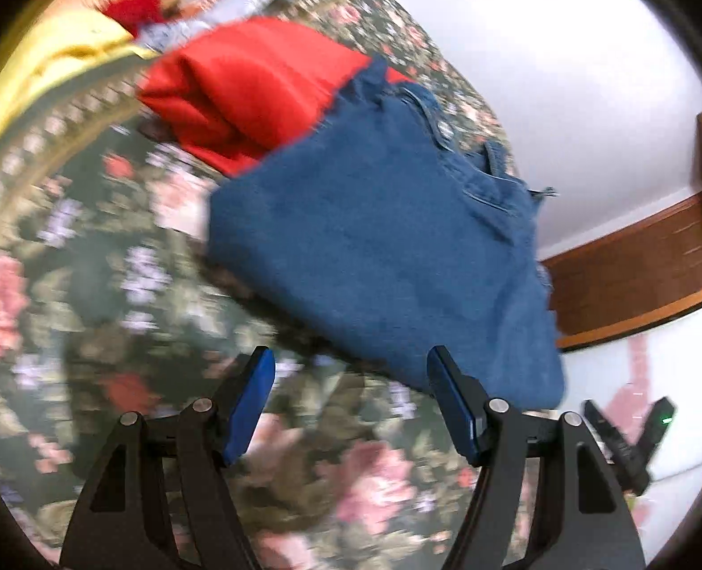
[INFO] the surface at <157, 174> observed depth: 12.1 cm
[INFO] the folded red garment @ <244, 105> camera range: 13.3 cm
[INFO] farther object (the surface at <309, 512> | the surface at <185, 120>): the surface at <185, 120>
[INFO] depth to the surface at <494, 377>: 18.4 cm
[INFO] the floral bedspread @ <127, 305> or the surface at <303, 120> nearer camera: the floral bedspread @ <127, 305>
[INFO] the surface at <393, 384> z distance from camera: 15.5 cm
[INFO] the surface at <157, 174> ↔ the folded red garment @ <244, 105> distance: 6.8 cm
